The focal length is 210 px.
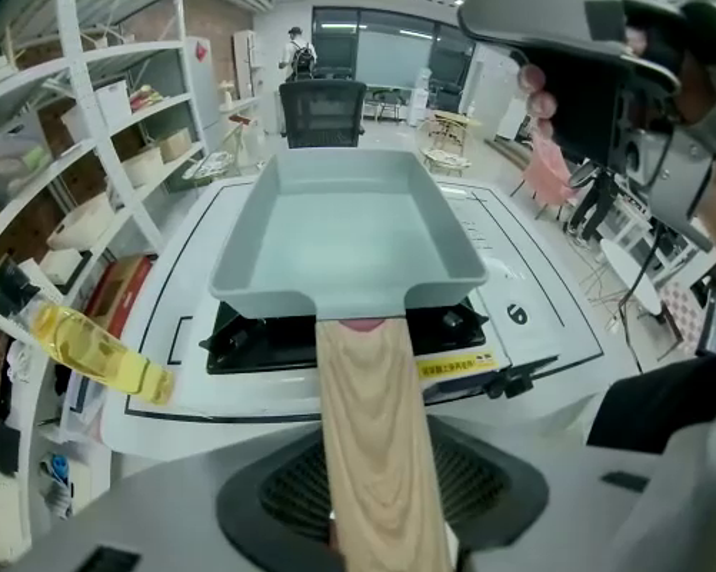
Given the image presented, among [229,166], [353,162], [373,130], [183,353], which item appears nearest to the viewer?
[353,162]

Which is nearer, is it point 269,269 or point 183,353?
point 269,269

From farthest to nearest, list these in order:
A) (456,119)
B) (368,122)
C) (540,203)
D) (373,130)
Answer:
(368,122) > (373,130) > (540,203) > (456,119)

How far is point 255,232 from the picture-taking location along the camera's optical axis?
15.0cm

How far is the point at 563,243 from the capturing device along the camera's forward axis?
6.540 ft

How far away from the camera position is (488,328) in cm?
16.2

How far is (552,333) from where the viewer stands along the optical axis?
0.158 meters

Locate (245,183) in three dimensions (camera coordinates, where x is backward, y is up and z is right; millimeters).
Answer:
(-484, 253, -275)

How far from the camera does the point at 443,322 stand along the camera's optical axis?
16.5cm

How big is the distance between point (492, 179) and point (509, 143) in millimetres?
2580

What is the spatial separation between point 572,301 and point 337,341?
1.493 feet

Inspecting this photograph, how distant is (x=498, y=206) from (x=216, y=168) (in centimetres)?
176.2

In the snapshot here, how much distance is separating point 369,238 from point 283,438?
201mm

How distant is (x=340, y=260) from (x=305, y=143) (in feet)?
5.142

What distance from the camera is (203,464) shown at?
0.153m

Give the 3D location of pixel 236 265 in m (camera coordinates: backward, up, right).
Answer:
(-0.129, 0.014, -0.076)

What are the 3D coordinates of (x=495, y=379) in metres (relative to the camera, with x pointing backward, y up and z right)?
(-0.143, -0.074, 0.110)

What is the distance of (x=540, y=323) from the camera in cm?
16.5

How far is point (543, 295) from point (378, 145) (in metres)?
3.732

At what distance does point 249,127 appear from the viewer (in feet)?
7.537

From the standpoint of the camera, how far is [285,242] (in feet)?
0.519

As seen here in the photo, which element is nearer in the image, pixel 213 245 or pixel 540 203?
pixel 213 245

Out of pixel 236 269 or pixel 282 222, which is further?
pixel 282 222
